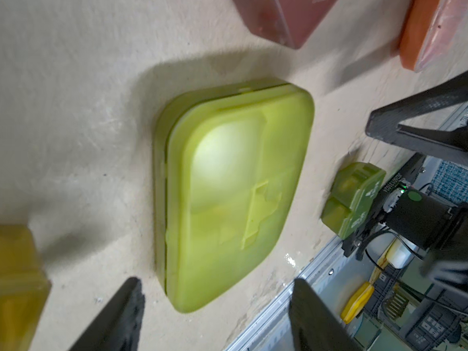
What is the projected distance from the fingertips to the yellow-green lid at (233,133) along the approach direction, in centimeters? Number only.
1.9

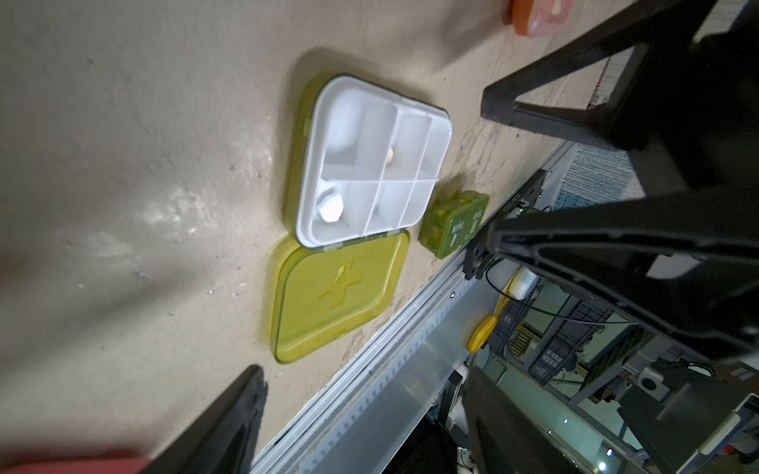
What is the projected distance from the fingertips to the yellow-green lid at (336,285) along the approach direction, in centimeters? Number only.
6.1

